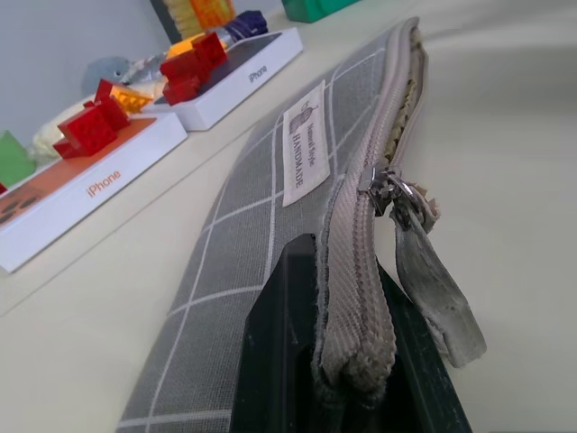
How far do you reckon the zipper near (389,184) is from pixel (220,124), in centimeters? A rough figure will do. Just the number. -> 29
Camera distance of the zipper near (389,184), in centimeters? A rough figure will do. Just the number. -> 8
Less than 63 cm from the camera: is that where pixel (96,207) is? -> yes
